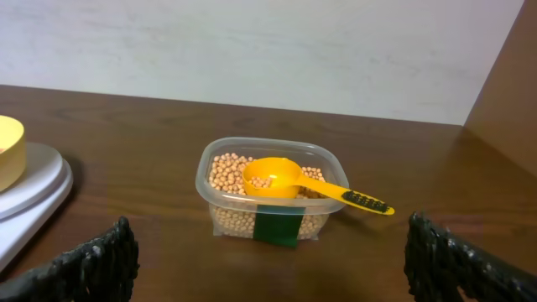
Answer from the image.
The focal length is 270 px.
hand lateral shift for the scale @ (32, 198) (centimeters) ... left: 24.0
measured fingertip distance to the scoop @ (278, 168) (centimeters) ... 23.2
depth to the scale (centimeters) ... 27.6
